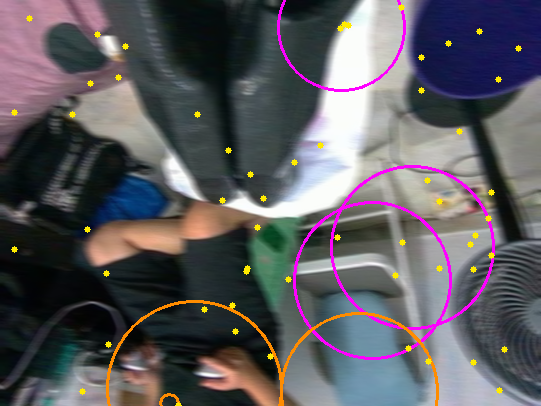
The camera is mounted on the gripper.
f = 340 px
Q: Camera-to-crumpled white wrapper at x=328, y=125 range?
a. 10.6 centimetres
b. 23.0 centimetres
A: a. 10.6 centimetres
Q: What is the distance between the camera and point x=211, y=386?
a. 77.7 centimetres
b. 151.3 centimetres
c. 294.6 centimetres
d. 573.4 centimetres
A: a. 77.7 centimetres
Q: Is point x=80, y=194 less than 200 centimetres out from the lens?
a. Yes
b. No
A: a. Yes
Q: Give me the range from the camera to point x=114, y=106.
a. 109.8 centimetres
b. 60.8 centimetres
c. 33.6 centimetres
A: a. 109.8 centimetres
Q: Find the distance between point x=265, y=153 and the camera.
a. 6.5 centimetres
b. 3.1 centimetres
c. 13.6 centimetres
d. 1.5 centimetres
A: a. 6.5 centimetres
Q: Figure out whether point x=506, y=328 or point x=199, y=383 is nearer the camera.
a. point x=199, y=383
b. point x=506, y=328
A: b. point x=506, y=328
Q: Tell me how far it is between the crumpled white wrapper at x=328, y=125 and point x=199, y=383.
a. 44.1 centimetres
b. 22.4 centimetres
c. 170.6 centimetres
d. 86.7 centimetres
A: d. 86.7 centimetres
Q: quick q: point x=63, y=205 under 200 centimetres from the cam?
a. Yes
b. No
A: a. Yes
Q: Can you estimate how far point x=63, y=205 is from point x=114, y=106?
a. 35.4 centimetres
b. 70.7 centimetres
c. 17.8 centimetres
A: a. 35.4 centimetres
